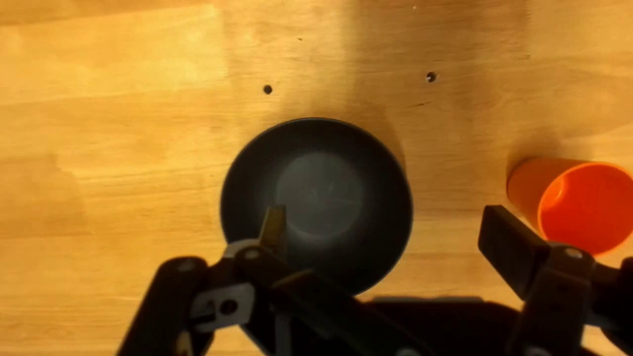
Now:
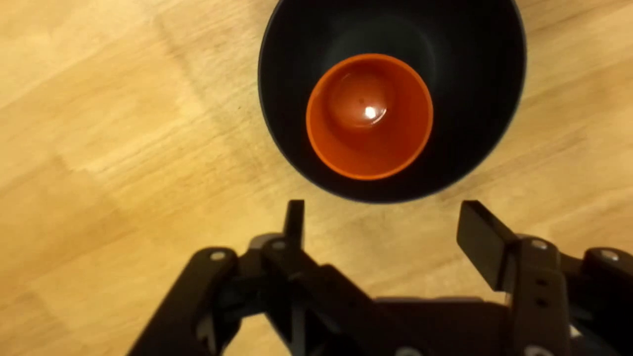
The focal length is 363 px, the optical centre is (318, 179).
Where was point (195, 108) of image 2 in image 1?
[178, 163]
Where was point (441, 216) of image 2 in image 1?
hidden
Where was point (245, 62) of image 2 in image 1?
[229, 146]
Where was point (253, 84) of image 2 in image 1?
[228, 163]
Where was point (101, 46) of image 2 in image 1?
[127, 92]
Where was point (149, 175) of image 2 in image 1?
[119, 196]
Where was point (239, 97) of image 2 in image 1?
[214, 168]
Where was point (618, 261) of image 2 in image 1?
on the gripper
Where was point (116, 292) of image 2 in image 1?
[48, 277]
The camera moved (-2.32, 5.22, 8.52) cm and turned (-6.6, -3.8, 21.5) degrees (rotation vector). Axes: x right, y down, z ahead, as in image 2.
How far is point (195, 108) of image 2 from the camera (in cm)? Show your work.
Match in image 1: (178, 163)
Lens distortion: small
Without the rotation = (178, 163) rotated by (6.6, 3.8, -21.5) degrees = (200, 170)
Disparity in y = 170 - 108 = 62 px
Pixels from centre = 170 - 179 = -9 px
Depth = (focal length * move down - pixels from centre * move ahead) / disparity = (363 * 5.22 - (-9) * 8.52) / 62 = (1894.86 - (-76.68)) / 62 = 1971.54 / 62 = 31.8 cm
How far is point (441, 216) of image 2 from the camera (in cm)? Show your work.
Match in image 1: hidden, so can't triangulate
Depth by eye ~ 34.6 cm
